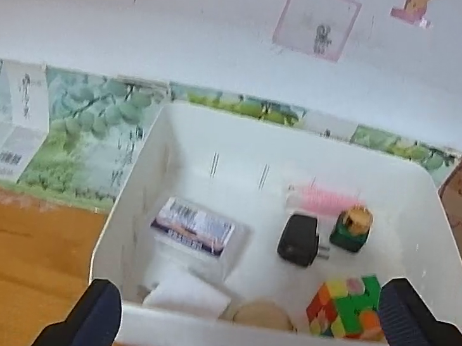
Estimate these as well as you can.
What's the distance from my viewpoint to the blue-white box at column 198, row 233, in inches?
13.8
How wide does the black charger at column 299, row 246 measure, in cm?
3.9
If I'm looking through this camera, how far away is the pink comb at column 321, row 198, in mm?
444
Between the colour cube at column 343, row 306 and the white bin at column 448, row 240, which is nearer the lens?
colour cube
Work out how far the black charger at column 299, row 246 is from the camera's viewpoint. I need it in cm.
38.2
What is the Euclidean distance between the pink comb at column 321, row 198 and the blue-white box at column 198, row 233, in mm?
164
